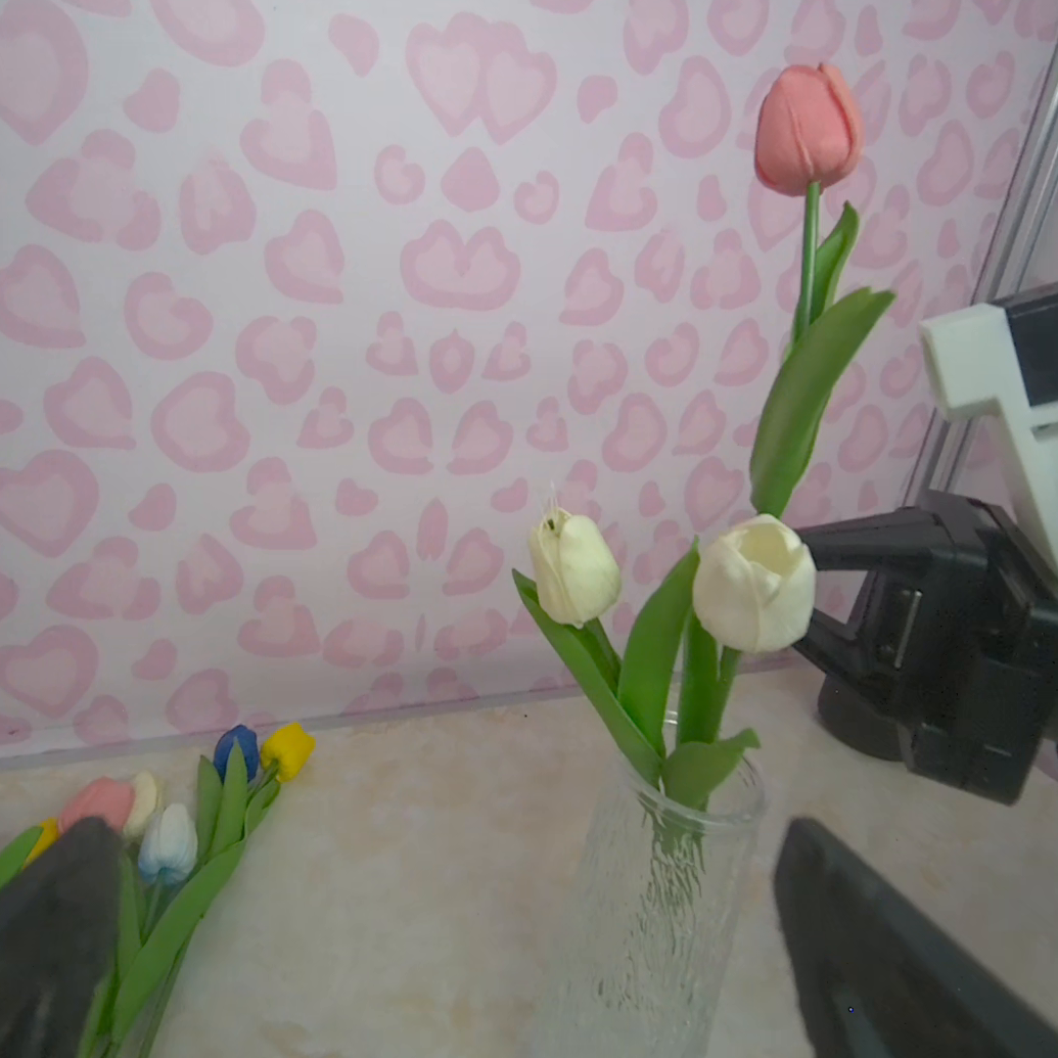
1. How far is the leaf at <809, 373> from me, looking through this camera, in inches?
About 8.5 in
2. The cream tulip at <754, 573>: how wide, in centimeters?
About 3.8 cm
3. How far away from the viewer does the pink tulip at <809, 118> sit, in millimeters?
About 249 mm
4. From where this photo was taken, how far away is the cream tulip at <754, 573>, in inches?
About 8.1 in
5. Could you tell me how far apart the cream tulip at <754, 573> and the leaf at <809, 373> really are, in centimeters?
About 6.2 cm
